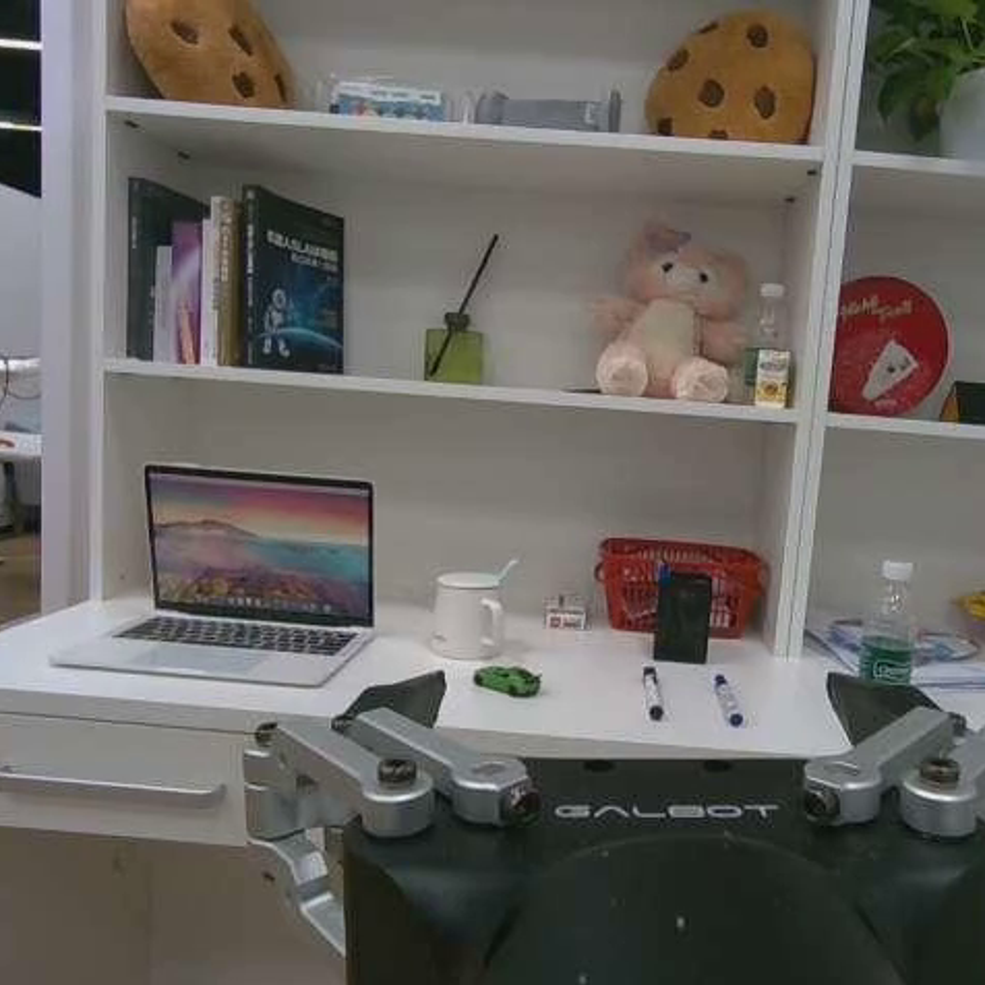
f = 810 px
farther item, the silver laptop near [261, 557] vs the tiny green toy car near [514, 681] - the silver laptop
width (the white mug near [468, 609]) - 8.9 cm
